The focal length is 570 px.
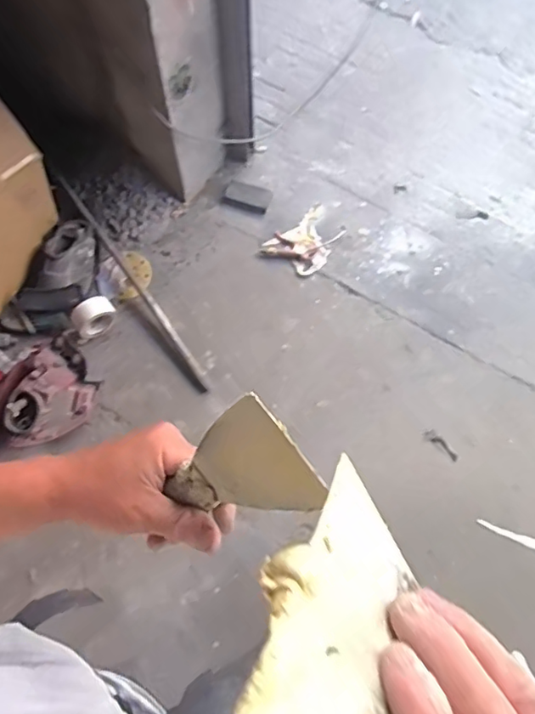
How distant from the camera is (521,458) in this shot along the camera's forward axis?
4.447ft

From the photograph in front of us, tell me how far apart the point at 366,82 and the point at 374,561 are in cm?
180.9

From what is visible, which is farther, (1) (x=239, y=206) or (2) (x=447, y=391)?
(1) (x=239, y=206)

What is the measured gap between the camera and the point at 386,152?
65.16 inches

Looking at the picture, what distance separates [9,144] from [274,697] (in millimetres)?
1299

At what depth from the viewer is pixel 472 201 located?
160.9cm

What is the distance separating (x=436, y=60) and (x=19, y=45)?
1.262 m

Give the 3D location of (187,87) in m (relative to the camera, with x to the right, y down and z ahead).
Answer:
(-0.180, -0.602, 1.280)

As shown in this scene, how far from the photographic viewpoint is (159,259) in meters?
1.521

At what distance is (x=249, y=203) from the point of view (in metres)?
1.572

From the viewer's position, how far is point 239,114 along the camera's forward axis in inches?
58.80

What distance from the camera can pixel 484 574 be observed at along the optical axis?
4.296ft

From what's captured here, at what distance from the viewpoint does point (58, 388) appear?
1309 millimetres

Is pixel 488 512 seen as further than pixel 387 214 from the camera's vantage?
No

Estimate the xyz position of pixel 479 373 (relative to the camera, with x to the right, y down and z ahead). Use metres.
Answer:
(0.517, 0.040, 1.393)

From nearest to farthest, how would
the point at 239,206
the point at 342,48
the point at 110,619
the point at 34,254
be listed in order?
the point at 110,619 → the point at 34,254 → the point at 239,206 → the point at 342,48

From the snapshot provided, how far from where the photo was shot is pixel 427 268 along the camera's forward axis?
1.525 meters

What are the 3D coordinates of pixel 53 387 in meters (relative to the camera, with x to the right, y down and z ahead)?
(-0.491, 0.069, 1.307)

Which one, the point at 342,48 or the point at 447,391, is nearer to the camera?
the point at 447,391

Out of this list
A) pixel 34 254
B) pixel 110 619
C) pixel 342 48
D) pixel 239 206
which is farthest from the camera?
pixel 342 48

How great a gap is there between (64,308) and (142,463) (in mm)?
1162

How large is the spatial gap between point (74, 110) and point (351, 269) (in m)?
0.784

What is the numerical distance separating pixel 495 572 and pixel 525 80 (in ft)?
4.927
